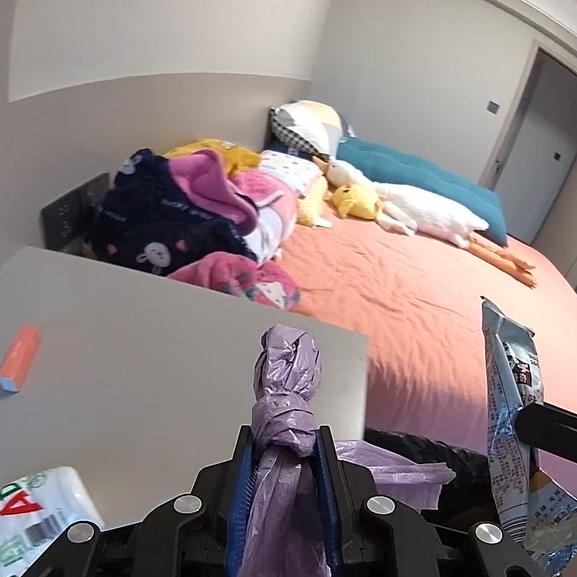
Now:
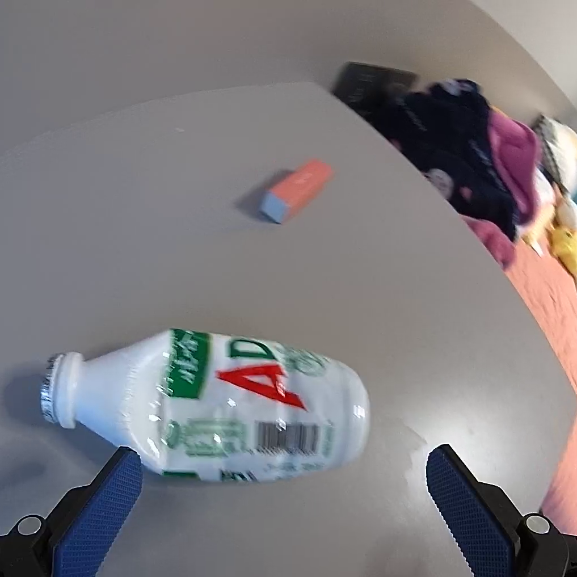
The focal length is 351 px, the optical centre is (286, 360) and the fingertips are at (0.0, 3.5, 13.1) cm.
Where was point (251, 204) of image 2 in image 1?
out of view
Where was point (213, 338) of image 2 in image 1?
out of view
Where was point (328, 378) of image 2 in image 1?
[48, 483]
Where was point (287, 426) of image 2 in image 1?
[40, 524]
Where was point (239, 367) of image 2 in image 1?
[6, 504]
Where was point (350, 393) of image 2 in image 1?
[64, 485]
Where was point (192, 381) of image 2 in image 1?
out of view
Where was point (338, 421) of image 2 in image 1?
[62, 506]
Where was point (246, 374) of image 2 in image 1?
[11, 505]
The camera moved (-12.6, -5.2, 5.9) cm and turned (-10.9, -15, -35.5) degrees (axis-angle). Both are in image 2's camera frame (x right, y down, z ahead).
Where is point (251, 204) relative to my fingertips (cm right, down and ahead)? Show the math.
Match in image 1: out of view, so can't triangulate
Estimated depth ≈ 22.4 cm
Right of the camera ≈ -2.4 cm
Down from the camera ≈ -10.8 cm
From the fingertips = (right, down, depth) - fingertips = (-2.4, -10.8, 22.4) - (0.0, 3.5, 13.1) = (-2.4, -14.3, 9.3) cm
Between the fingers? no
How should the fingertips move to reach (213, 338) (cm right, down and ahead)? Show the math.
Match in image 1: out of view, so can't triangulate
Estimated depth ≈ 14.9 cm
Right of the camera = (x - centre x) × depth / focal length = (213 - 286) × 14.9 / 351 = -3.1 cm
Down from the camera = (y - centre y) × depth / focal length = (338 - 360) × 14.9 / 351 = -0.9 cm
From the fingertips = (right, down, depth) - fingertips = (-3.1, -0.9, 14.9) - (0.0, 3.5, 13.1) = (-3.1, -4.4, 1.8) cm
Between the fingers? no
